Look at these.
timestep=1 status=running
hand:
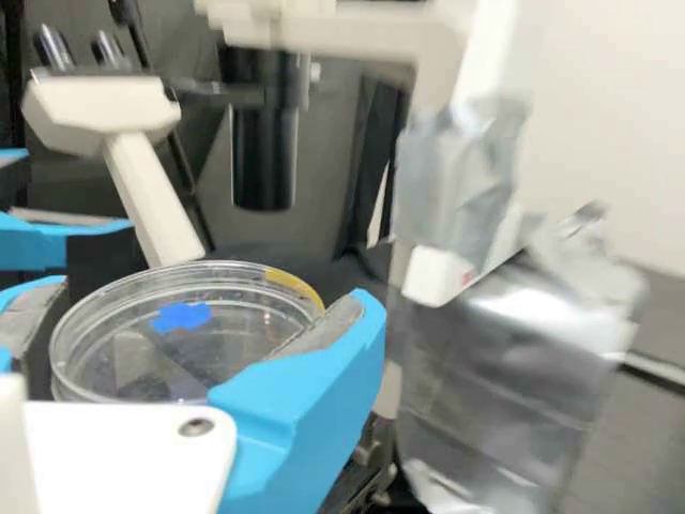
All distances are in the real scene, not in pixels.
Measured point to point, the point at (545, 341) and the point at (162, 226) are 36 cm apart.
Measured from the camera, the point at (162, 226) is 44 cm away.
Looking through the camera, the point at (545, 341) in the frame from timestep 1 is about 20 cm away.
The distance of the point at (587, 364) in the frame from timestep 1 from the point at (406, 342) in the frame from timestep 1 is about 9 cm.
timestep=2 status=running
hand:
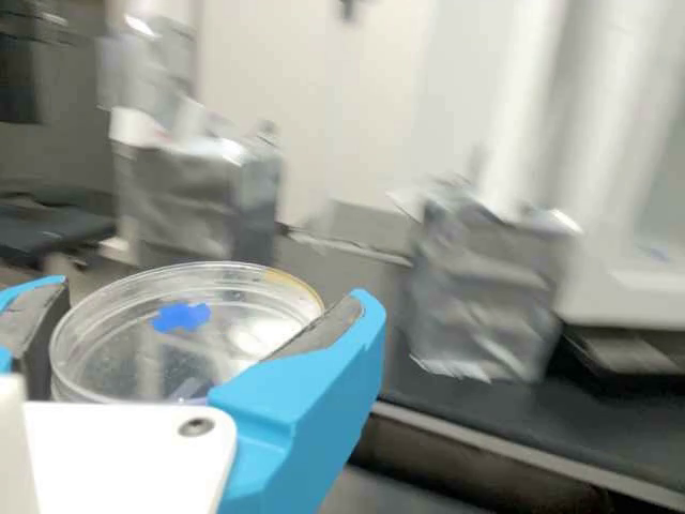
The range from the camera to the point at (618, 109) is 30 cm.
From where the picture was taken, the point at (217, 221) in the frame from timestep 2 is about 36 cm away.
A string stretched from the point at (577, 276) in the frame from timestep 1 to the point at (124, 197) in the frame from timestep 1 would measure 40 cm.
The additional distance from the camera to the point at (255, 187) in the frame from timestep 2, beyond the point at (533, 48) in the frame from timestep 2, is 11 cm.
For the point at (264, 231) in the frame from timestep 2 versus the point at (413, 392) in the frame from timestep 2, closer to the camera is the point at (413, 392) in the frame from timestep 2.
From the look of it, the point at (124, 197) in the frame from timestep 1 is 46 cm from the camera.
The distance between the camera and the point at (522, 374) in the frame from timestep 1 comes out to 21 cm.
